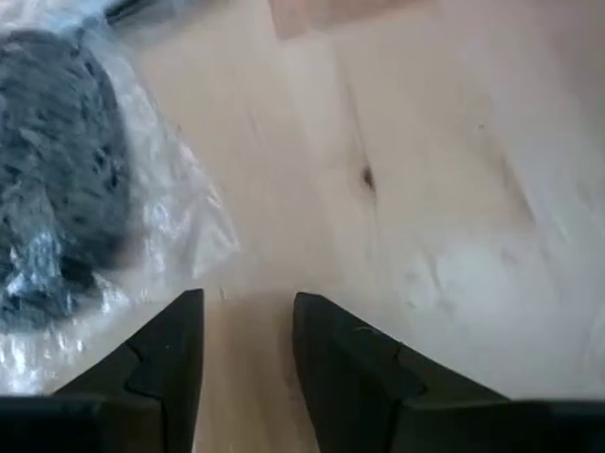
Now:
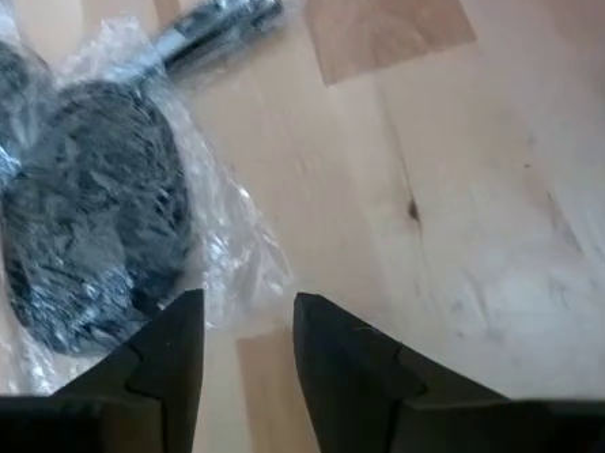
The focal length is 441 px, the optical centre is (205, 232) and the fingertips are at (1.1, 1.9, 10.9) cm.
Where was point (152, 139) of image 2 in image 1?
[89, 93]
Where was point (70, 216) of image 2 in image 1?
out of view
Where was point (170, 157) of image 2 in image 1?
[108, 112]
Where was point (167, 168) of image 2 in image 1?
[105, 124]
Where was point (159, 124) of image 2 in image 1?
[97, 77]
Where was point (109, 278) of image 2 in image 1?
[37, 245]
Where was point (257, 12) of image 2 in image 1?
out of view
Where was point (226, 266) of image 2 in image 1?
[167, 231]
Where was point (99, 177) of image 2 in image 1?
[29, 134]
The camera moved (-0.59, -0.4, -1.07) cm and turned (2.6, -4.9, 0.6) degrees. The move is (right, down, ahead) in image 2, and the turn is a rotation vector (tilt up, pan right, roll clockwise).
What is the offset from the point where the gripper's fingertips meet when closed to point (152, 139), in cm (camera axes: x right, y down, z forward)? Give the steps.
Match in image 1: (89, 93)
Lens distortion: small
Without the rotation = (89, 93) rotated by (-2.6, 4.9, -0.6) degrees = (128, 118)
Shift in x = 128 − 152 = -24 px
Pixels from centre = 128 − 205 = -77 px
Depth = (focal length × move right − pixels from centre × move ahead) / shift = (441 × (-0.59) − (-77) × (-1.07)) / (-24) = (-260.19 − 82.39) / (-24) = -342.58 / (-24) = 14.3 cm
Right of the camera = (x − centre x) × depth / focal length = (152 − 205) × 14.3 / 441 = -1.7 cm
Down from the camera = (y − centre y) × depth / focal length = (139 − 232) × 14.3 / 441 = -3.0 cm
Offset = (right, down, depth) − fingertips = (-1.7, -3.0, 14.3) − (1.1, 1.9, 10.9) = (-2.8, -4.9, 3.4) cm
Between the fingers? no
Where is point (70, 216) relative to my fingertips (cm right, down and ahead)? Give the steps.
Match in image 1: out of view, so can't triangulate
Estimated depth ≈ 14.2 cm
Right of the camera = (x − centre x) × depth / focal length = (70 − 205) × 14.2 / 441 = -4.3 cm
Down from the camera = (y − centre y) × depth / focal length = (216 − 232) × 14.2 / 441 = -0.5 cm
Offset = (right, down, depth) − fingertips = (-4.3, -0.5, 14.2) − (1.1, 1.9, 10.9) = (-5.4, -2.4, 3.3) cm
Between the fingers? no
